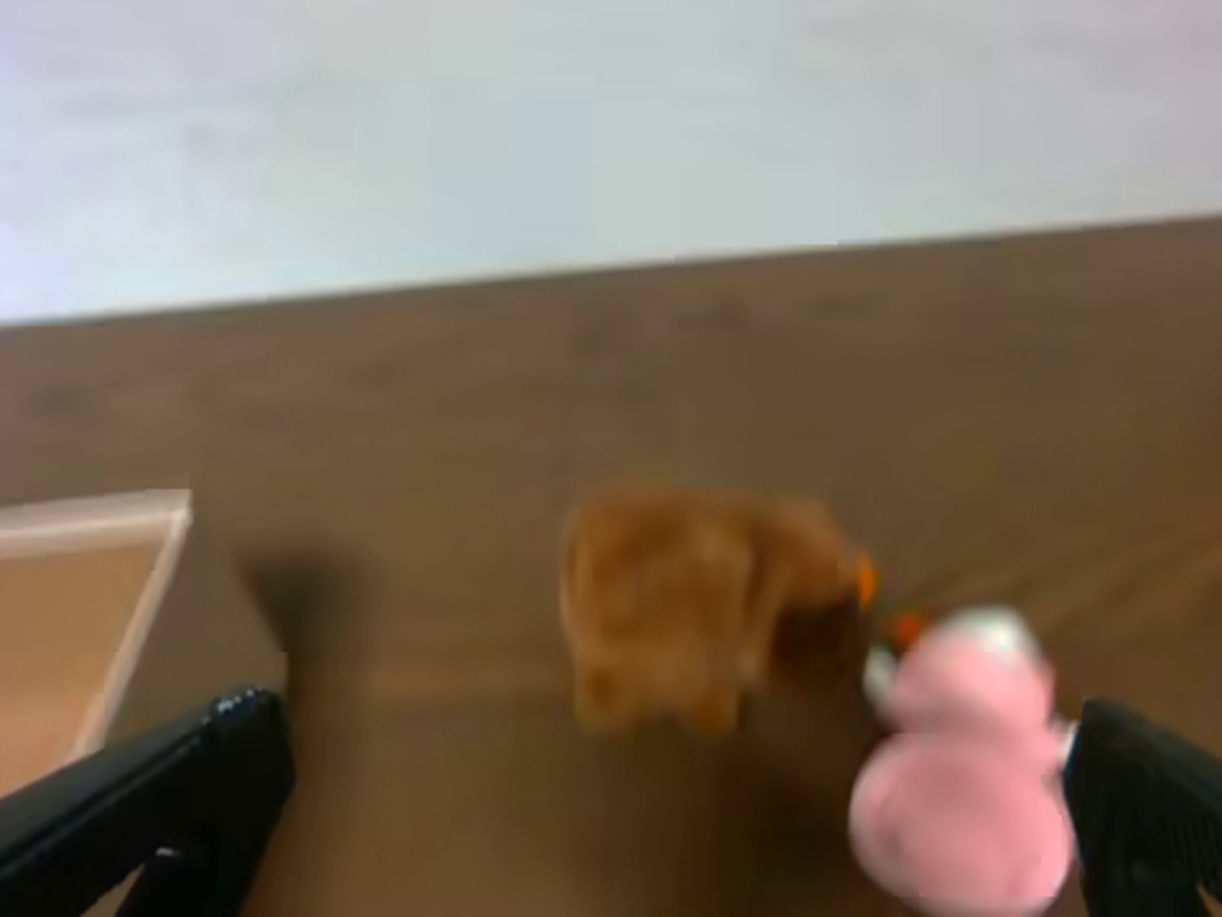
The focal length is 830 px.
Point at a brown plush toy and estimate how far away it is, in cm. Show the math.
Position in the image: (693, 569)
Edges: (563, 612), (859, 612)
Apparent size = 859 − 563 = 296 px
Real size ≈ 11.0 cm
Depth = focal length × real size ÷ apparent size = 830 × 11.0 ÷ 296 = 30.8 cm
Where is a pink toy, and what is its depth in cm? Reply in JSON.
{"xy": [961, 818], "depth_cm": 25.2}
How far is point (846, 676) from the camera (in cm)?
33.1
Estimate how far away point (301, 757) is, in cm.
32.6
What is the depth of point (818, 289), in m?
0.56
